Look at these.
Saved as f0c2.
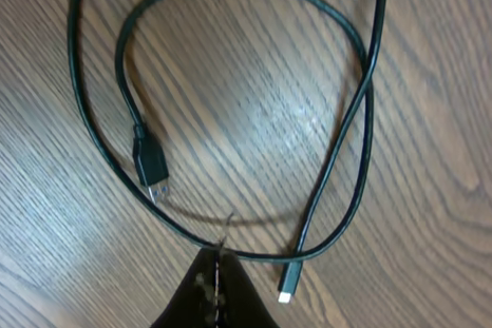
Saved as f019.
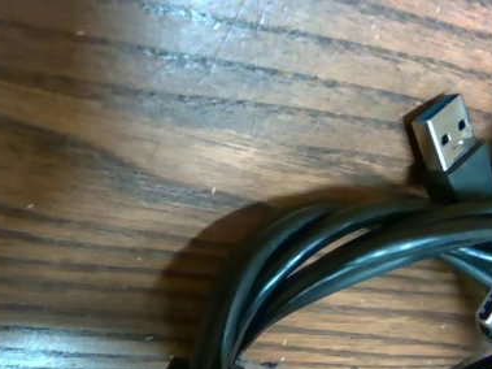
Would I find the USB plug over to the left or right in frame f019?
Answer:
Right.
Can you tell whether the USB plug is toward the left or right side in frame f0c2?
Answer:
Left.
